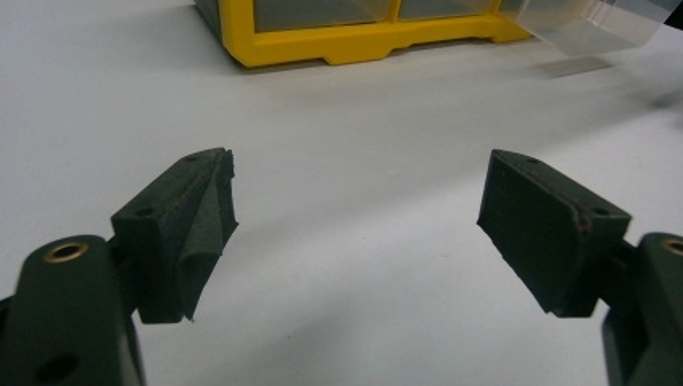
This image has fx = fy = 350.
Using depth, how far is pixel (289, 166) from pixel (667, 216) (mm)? 215 millimetres
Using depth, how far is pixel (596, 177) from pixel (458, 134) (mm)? 87 millimetres
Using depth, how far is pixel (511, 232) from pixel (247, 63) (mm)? 206 millimetres
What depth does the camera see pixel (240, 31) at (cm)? 22.1 centimetres
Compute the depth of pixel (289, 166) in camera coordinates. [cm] 18.6 centimetres
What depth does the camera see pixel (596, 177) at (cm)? 21.4 centimetres
